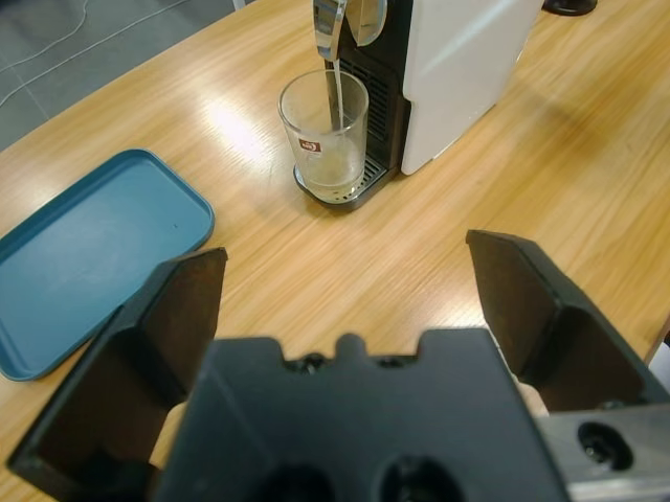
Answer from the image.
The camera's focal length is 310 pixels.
* **estimated depth of the surface at (624, 42):** 17 in.
* **estimated depth of the surface at (496, 69):** 12 in.
* **estimated depth of the surface at (181, 61):** 18 in.
* **estimated depth of the surface at (21, 166):** 15 in.
